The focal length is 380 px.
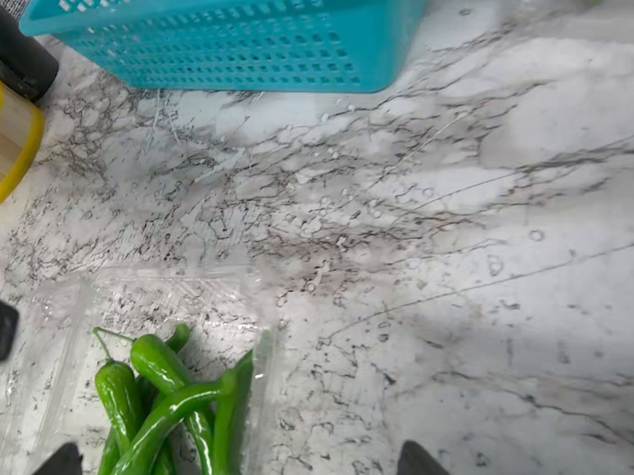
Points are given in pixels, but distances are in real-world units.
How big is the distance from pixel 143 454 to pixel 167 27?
255 millimetres

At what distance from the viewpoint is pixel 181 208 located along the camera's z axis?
294 mm

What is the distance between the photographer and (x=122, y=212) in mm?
315

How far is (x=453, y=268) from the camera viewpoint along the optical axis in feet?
0.697

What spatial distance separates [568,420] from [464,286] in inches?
2.50

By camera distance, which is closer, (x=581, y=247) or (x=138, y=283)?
(x=581, y=247)

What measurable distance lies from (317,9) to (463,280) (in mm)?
149

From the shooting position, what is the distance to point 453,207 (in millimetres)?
227

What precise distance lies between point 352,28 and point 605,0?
0.478ft

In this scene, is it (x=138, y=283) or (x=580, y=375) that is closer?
(x=580, y=375)

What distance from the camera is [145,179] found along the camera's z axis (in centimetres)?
32.3

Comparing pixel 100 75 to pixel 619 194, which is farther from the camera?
pixel 100 75

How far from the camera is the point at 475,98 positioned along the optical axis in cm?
25.2

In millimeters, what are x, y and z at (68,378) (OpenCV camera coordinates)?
(-192, 102, 255)

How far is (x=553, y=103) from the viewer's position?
9.31 inches

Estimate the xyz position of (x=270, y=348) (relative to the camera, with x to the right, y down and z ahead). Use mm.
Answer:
(-29, 62, 221)

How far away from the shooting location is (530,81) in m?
0.246
